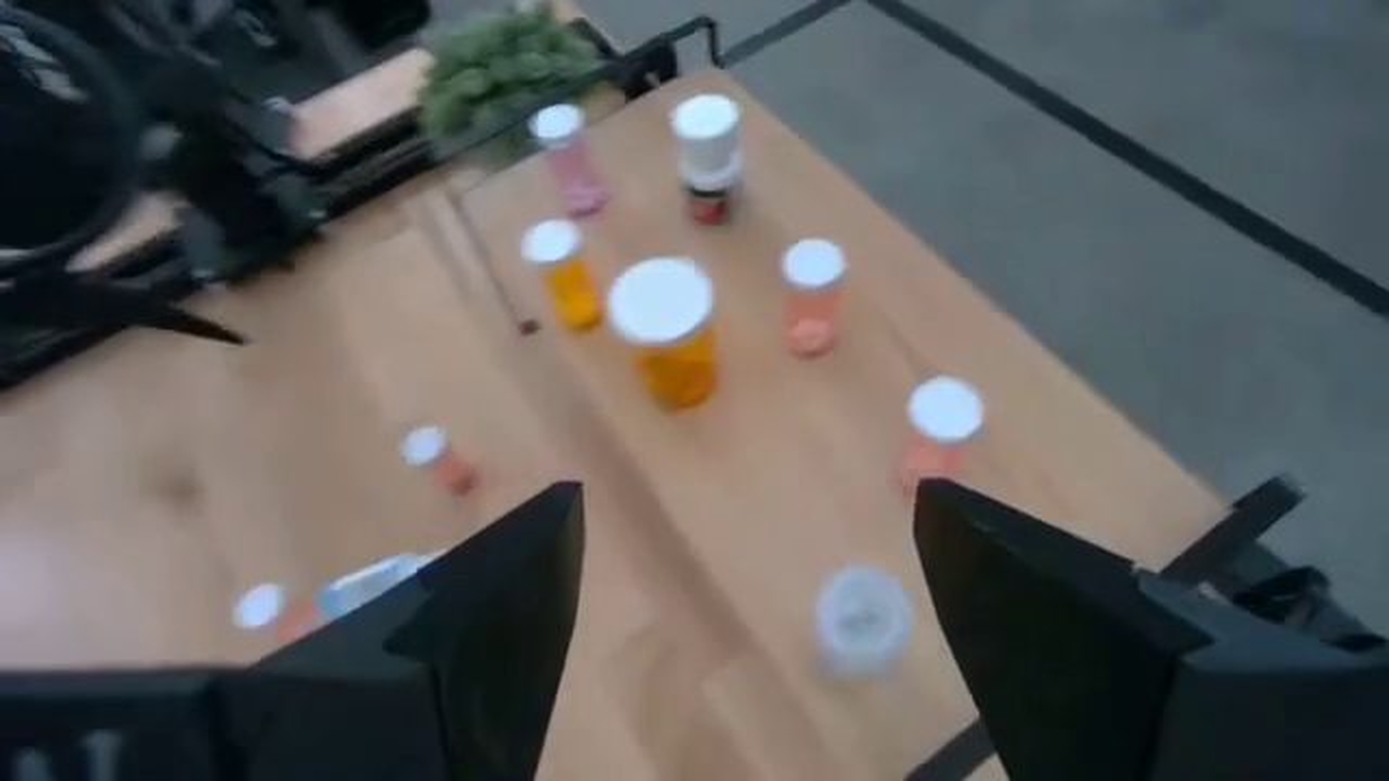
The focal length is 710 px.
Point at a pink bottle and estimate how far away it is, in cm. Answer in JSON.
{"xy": [556, 126], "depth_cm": 37.5}
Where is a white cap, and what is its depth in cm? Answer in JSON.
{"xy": [663, 289], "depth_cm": 30.4}
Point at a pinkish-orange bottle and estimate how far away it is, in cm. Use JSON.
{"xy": [812, 261], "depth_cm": 31.0}
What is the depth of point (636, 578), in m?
0.46
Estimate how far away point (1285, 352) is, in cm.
127.0
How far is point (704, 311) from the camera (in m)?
0.30
